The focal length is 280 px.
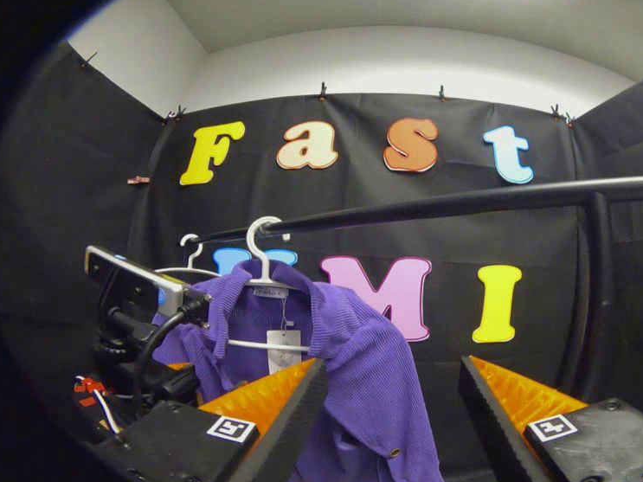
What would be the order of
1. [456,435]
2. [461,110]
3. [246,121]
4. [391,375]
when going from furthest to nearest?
1. [246,121]
2. [461,110]
3. [456,435]
4. [391,375]

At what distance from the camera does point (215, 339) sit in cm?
30.6

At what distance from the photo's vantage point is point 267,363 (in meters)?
0.354

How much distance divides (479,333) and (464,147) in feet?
2.507

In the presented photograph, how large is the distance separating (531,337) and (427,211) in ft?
2.924

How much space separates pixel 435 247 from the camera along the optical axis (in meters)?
0.834

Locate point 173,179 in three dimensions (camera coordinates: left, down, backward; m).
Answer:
(0.666, -0.291, -1.070)

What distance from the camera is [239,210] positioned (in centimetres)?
98.8

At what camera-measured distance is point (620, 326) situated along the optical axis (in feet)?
1.597

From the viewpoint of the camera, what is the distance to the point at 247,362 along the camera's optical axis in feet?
1.170

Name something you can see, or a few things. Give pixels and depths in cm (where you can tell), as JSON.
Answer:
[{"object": "white hanger", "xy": [260, 255]}, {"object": "black rail", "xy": [442, 203], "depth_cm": 19.7}, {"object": "purple shirt", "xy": [355, 389], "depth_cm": 31.1}]

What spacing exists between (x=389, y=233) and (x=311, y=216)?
60.7 cm

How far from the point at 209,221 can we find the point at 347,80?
0.998m

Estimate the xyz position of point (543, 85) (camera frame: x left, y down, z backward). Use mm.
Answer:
(-1216, -1085, -992)

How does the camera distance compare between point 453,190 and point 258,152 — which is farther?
point 258,152

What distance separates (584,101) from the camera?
2.987 feet

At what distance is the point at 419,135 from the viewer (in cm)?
91.4

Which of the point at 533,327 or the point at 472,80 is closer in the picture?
the point at 533,327
